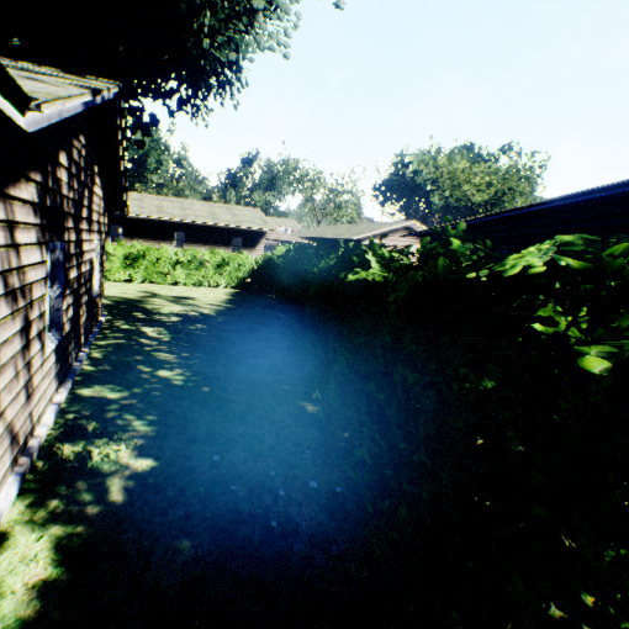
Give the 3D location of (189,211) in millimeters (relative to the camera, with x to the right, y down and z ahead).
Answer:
(-11207, -9154, 33865)

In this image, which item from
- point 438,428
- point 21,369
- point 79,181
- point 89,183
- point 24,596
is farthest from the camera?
point 89,183

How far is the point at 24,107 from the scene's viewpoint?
210 cm

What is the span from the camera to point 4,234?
3.43 m

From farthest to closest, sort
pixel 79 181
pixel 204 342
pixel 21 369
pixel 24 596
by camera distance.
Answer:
1. pixel 204 342
2. pixel 79 181
3. pixel 21 369
4. pixel 24 596

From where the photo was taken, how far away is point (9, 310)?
12.1ft

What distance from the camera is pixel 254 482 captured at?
4.94 meters

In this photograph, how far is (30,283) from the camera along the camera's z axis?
14.2 feet

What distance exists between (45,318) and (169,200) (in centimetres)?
3385

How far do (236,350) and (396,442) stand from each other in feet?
25.7

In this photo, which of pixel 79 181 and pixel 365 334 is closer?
pixel 365 334

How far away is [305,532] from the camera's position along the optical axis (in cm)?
423

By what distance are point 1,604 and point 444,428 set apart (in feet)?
11.7

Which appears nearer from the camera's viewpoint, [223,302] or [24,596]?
[24,596]

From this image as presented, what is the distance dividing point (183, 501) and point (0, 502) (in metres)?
1.75

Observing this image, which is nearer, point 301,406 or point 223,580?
point 223,580

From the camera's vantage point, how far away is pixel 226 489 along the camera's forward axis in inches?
187

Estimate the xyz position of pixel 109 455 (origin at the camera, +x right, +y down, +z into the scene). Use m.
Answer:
(-2.67, 1.82, 5.00)

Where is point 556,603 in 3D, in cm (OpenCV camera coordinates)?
(89, 107, 159)

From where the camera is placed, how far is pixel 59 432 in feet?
17.9

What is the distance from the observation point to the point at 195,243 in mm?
33446

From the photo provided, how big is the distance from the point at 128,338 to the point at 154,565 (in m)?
8.29

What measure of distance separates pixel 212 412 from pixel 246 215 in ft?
107
